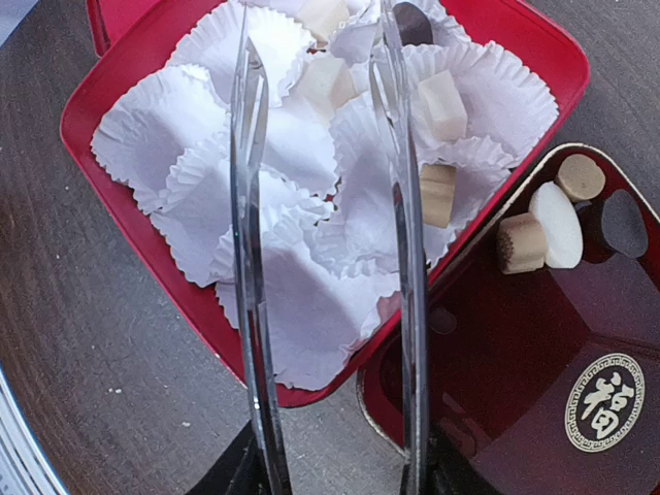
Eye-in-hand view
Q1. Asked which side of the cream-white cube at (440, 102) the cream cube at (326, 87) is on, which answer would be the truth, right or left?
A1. Left.

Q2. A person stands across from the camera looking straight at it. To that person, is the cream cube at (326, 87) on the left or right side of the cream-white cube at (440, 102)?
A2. Right.

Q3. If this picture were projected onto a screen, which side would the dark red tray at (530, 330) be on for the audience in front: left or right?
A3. Right.

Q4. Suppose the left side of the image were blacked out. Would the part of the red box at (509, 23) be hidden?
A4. No.

